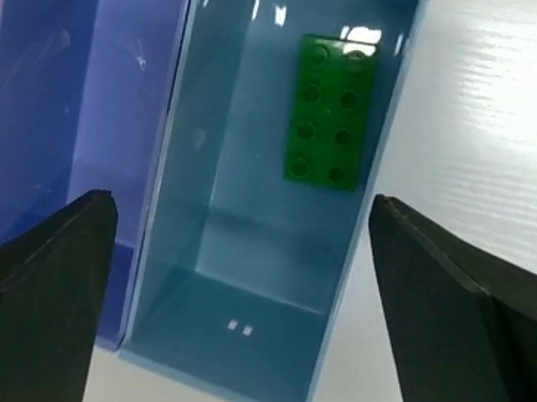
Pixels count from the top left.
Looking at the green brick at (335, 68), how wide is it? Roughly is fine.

about 3 cm

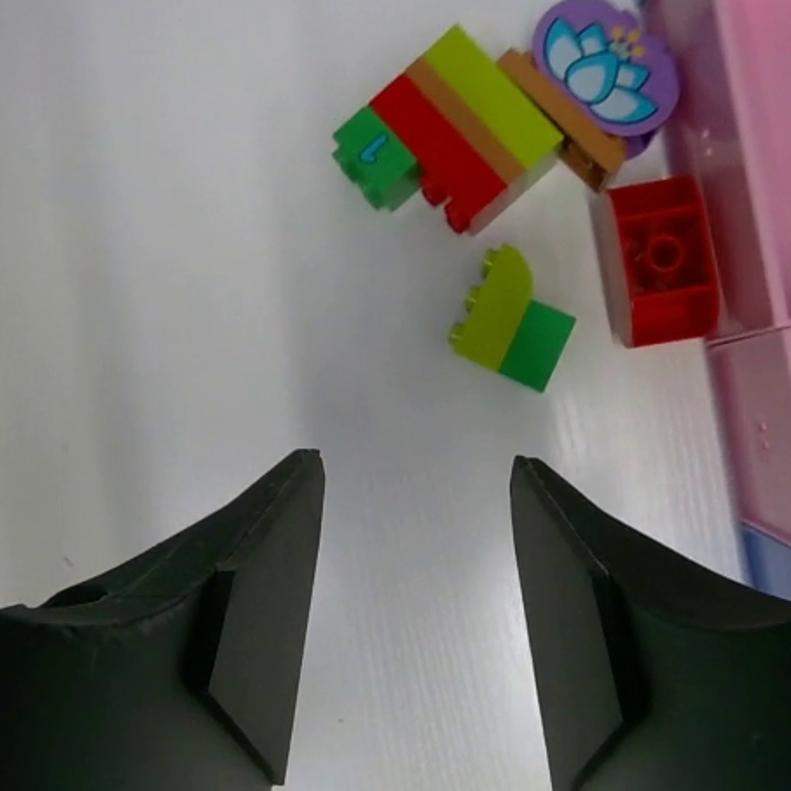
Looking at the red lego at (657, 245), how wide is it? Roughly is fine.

about 4 cm

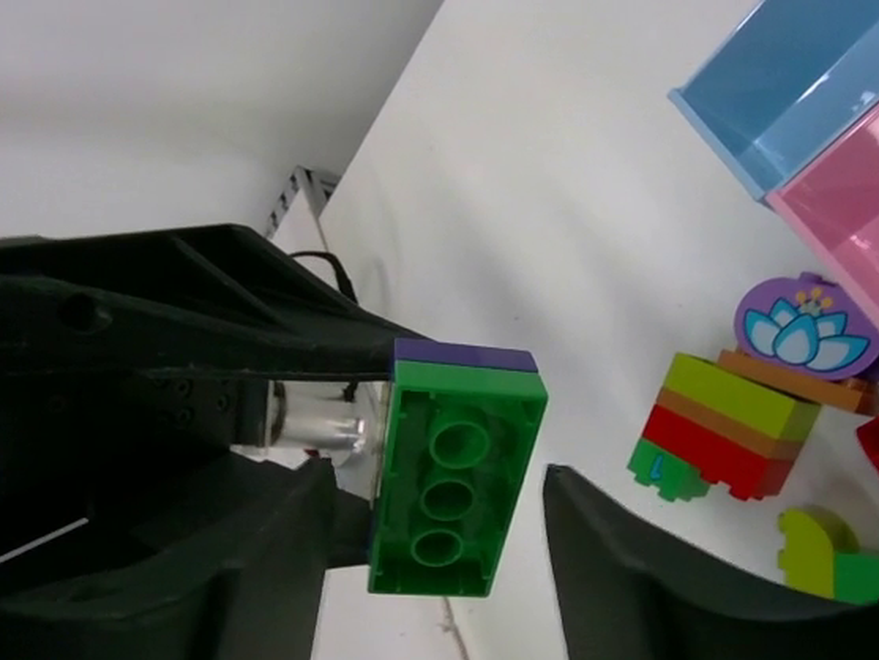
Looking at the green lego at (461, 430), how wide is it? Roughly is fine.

about 3 cm

